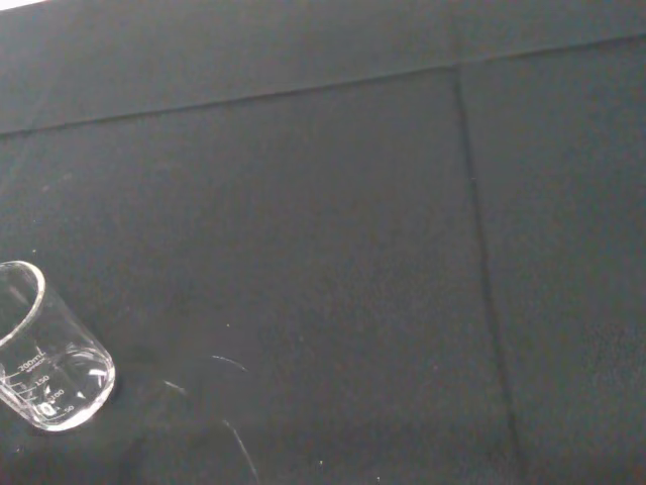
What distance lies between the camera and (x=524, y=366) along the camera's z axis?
0.364 m

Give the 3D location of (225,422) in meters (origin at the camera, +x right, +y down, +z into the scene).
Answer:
(-0.061, 0.110, 0.379)

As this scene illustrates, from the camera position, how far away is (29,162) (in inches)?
24.45

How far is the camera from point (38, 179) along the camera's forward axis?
1.959ft

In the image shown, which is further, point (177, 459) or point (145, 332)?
point (145, 332)

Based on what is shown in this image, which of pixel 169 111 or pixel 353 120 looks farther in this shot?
pixel 169 111

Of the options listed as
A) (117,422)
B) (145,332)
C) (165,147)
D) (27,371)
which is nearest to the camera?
(27,371)

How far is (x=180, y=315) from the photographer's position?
444mm

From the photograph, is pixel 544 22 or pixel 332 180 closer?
pixel 332 180

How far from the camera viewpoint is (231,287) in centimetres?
45.2

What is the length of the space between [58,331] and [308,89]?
0.341 m

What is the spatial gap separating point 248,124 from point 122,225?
0.151 metres

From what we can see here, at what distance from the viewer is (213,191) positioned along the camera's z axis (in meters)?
0.530

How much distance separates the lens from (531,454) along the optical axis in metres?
0.330

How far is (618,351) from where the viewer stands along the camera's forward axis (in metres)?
0.358

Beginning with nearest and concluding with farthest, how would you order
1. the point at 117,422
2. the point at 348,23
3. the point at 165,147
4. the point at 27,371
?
the point at 27,371 < the point at 117,422 < the point at 165,147 < the point at 348,23

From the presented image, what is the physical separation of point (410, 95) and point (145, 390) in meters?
0.340

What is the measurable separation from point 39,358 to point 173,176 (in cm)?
23.6

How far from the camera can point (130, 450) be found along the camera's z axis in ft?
1.248

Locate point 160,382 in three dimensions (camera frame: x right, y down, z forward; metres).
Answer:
(-0.109, 0.092, 0.409)

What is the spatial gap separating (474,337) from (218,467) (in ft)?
0.564

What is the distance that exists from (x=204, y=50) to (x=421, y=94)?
27.6cm

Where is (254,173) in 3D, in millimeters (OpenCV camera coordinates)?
(-61, -61, 535)
